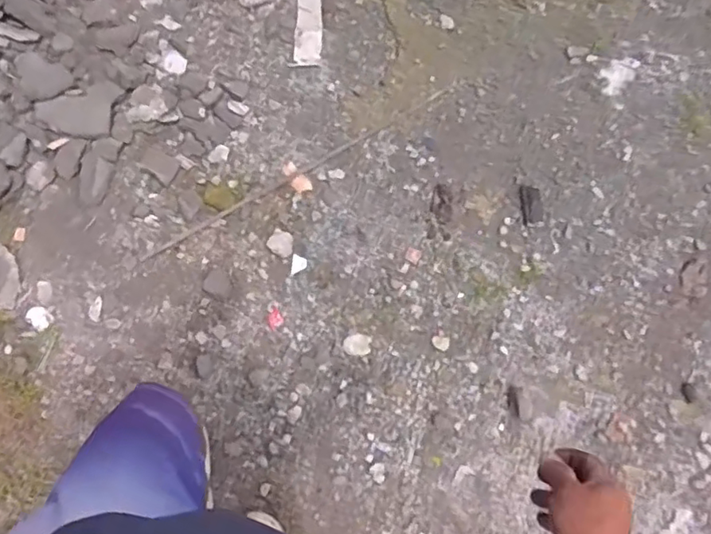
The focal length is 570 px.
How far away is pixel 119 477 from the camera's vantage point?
0.594m

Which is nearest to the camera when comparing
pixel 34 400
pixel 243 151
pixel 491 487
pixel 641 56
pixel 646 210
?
pixel 34 400

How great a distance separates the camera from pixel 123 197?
1512 mm

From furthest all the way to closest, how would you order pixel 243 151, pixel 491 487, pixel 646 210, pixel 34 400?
1. pixel 646 210
2. pixel 243 151
3. pixel 491 487
4. pixel 34 400

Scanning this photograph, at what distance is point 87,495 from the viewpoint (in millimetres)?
552

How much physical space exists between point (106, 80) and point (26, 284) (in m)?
0.660

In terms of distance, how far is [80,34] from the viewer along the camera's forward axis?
65.05 inches

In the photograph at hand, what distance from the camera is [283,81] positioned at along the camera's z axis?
1749 millimetres

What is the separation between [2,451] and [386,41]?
1.613 m

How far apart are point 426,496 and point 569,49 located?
144.4cm

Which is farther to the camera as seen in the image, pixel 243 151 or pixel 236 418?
pixel 243 151

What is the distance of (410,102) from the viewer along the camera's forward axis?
69.84 inches

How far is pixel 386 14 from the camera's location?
1912 millimetres

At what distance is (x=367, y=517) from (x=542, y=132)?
47.63 inches

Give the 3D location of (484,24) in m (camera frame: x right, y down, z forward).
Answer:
(0.405, -0.793, 1.922)

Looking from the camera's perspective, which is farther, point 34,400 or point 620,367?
point 620,367

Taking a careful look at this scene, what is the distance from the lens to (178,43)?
1708 millimetres

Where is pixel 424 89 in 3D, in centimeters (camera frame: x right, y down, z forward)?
(20.1, -54.9, 179.9)

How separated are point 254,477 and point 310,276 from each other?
527 millimetres

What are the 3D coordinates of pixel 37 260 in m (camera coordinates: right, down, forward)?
(-0.837, -0.017, 1.394)

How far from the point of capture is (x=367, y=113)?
5.723 ft

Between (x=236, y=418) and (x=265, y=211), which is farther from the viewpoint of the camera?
(x=265, y=211)

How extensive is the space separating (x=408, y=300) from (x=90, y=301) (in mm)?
840
